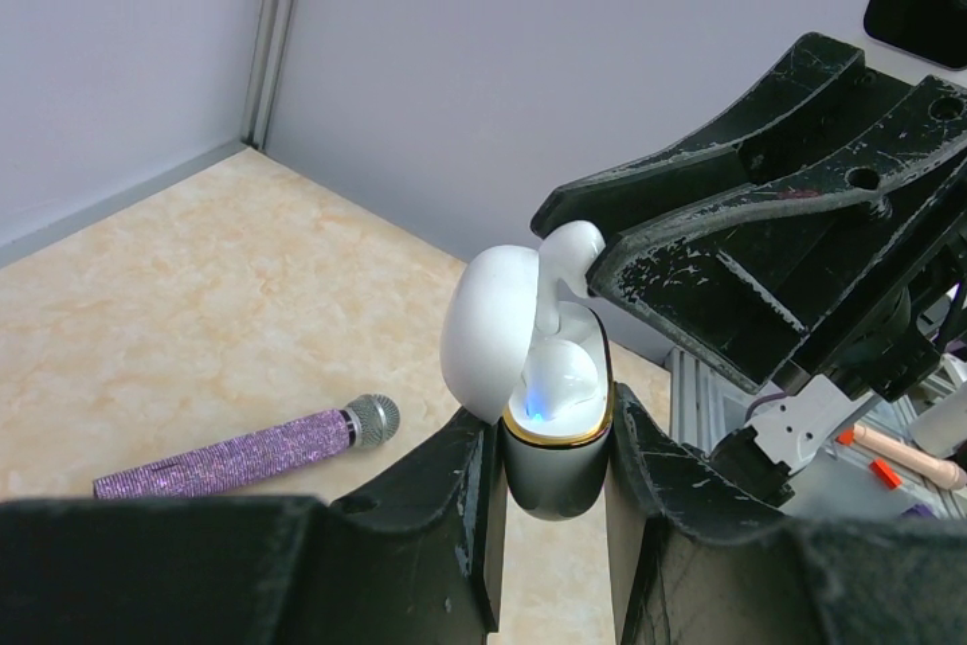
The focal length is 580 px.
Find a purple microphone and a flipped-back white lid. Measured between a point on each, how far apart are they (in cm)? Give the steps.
Purple microphone: pixel (243, 450), depth ≈ 46.5 cm
Flipped-back white lid: pixel (486, 336), depth ≈ 10.4 cm
Difference across the image ≈ 25.9 cm
Depth difference = 46.5 - 10.4 = 36.1 cm
Total distance = √(difference across the image² + depth difference²) = √(25.9² + 36.1²) = 44.4 cm
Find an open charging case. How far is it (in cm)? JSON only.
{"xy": [556, 470], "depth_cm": 11.1}
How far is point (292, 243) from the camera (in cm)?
72.0
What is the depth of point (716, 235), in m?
0.140
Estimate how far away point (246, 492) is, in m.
0.480
